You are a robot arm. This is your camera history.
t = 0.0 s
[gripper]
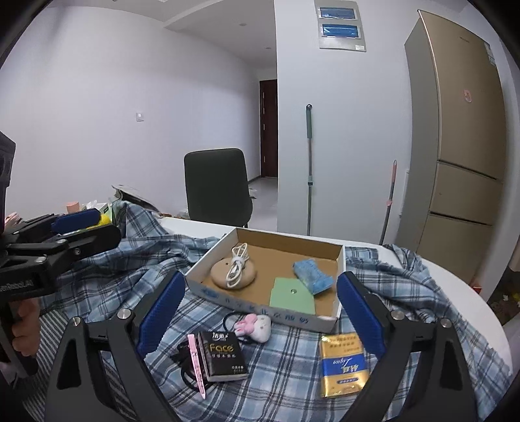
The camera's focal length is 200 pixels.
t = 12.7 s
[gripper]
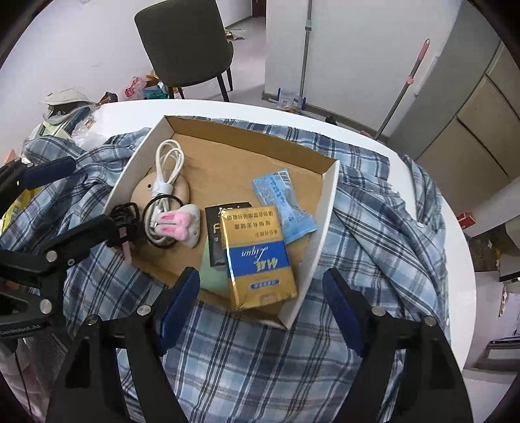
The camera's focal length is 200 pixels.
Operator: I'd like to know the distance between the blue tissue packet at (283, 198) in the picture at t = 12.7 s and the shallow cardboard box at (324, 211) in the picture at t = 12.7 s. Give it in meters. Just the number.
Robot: 0.05
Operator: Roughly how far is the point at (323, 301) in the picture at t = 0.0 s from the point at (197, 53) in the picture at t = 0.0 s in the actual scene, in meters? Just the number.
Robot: 2.90
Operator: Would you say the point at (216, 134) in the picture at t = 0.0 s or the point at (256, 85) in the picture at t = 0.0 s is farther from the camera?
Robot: point at (256, 85) in the picture at t = 0.0 s
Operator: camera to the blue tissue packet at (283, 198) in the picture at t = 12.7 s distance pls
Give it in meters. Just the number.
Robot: 0.20
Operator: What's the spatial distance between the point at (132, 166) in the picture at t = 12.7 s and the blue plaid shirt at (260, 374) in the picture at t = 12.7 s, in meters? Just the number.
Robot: 0.29
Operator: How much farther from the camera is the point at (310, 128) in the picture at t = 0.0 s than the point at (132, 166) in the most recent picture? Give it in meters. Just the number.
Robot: 1.02
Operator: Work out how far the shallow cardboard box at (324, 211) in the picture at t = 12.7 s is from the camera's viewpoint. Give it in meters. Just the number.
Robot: 0.20
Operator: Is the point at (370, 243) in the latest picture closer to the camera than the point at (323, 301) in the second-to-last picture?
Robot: yes
